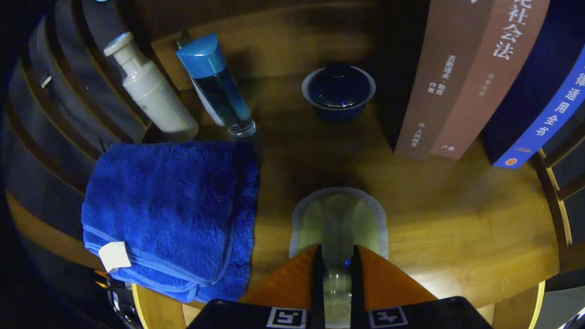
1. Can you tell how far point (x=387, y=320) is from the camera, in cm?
Roughly 5.3 cm.
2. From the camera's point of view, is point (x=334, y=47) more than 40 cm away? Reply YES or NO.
NO.
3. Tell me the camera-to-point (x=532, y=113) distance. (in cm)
Roughly 10.6 cm.
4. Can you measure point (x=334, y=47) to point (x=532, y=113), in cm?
Roughly 24.1 cm.
